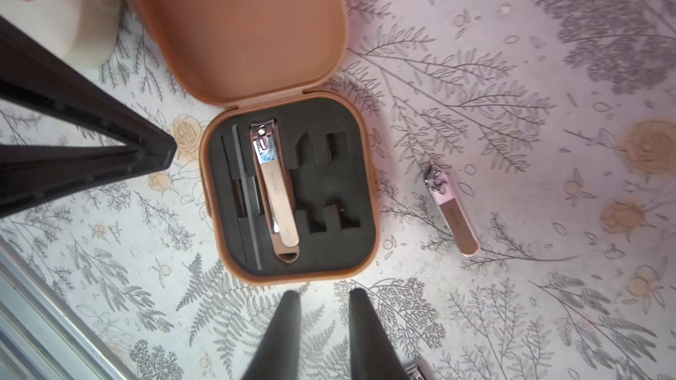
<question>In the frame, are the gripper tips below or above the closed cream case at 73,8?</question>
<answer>The gripper tips appear below the closed cream case at 73,8 in the frame.</answer>
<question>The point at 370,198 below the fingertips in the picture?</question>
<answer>No.</answer>
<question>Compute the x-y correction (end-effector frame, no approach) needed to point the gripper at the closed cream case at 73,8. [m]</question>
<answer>Correction is 0.162 metres to the left and 0.093 metres up.</answer>
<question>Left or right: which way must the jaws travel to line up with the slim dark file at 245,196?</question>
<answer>Hmm, left.</answer>
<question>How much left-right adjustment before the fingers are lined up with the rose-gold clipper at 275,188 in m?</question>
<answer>0.031 metres to the left, roughly.</answer>
